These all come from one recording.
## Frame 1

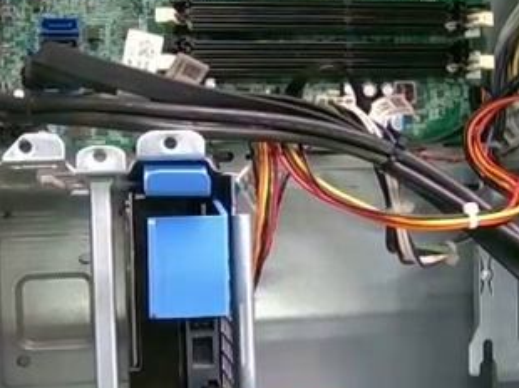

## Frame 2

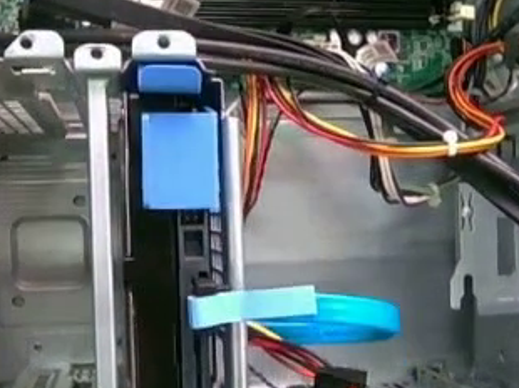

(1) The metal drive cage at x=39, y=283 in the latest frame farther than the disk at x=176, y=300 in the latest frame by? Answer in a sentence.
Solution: That's about 13.6 cm.
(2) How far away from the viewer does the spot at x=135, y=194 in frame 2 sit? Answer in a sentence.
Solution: The camera is 18.2 cm from the spot at x=135, y=194 in frame 2.
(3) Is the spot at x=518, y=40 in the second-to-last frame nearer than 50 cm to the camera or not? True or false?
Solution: True
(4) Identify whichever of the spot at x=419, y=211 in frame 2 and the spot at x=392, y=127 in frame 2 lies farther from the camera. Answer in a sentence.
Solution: I'd go with the spot at x=419, y=211 in frame 2.
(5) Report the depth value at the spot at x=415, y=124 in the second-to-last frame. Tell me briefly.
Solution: Roughly 33.6 cm.
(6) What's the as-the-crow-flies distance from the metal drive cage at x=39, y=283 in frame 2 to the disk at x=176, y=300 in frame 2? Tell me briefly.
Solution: About 16.2 cm.
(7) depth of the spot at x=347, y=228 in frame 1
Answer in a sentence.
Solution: I'd say 34.5 cm.
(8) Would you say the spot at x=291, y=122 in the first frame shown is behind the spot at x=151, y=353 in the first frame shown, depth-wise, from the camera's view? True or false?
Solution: True
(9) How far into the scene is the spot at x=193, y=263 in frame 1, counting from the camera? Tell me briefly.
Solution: Approximately 17.0 cm.
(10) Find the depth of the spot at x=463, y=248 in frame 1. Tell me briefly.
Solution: Close to 34.4 cm.
